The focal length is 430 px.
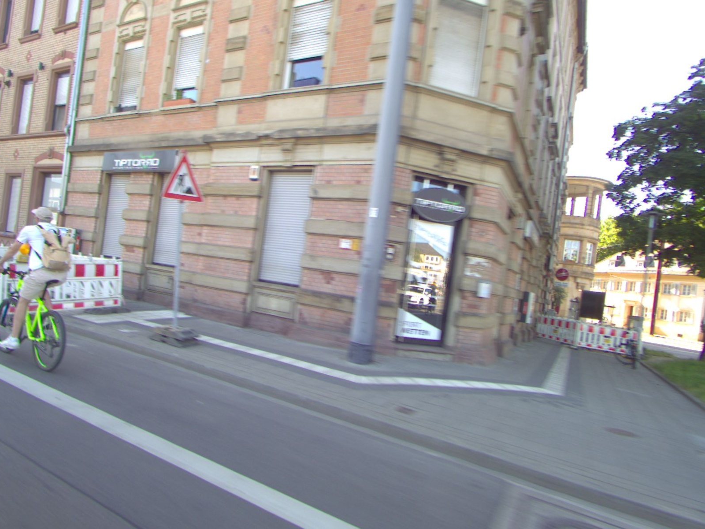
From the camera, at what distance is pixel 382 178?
23.1 ft

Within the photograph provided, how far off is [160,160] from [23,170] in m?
7.17

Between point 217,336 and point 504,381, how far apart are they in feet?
16.6

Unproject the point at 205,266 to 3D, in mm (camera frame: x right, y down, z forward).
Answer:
(-3400, 35, 9847)

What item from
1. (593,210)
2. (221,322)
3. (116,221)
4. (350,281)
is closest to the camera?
(350,281)

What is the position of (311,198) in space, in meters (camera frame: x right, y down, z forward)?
(-0.82, -1.26, 8.66)

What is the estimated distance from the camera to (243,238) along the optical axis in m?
9.39

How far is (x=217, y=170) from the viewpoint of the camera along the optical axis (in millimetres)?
9901

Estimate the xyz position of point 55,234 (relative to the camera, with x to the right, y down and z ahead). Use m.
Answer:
(-3.34, -0.33, 4.72)

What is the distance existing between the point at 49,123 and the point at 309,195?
10.9 meters

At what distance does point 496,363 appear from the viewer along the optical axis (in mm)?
9899

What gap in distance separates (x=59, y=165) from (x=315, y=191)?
32.1 ft

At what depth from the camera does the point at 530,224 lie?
1418 cm

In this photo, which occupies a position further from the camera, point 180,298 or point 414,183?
point 180,298

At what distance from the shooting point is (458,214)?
27.9 feet

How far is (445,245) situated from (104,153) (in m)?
9.86

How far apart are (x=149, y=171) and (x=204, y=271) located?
333 centimetres

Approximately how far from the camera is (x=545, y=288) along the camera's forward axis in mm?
24112

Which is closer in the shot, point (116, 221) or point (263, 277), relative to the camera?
point (263, 277)

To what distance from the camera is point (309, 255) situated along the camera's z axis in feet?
28.1

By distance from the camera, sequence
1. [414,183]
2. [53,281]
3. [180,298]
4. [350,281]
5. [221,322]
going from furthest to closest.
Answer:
[180,298] → [221,322] → [414,183] → [350,281] → [53,281]

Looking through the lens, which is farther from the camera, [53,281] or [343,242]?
[343,242]

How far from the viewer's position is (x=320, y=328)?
837 cm
